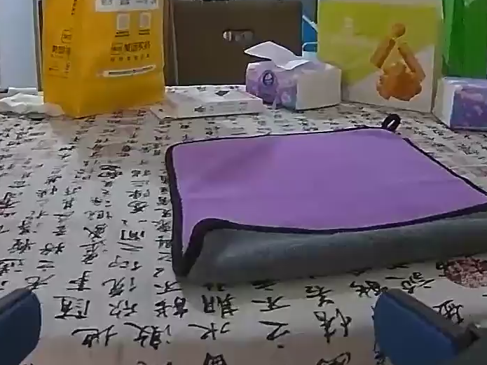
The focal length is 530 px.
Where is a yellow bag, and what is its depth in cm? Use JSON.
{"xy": [104, 34], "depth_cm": 74.6}
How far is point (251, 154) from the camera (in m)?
0.57
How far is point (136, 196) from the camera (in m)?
0.47
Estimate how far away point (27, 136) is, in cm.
67.8
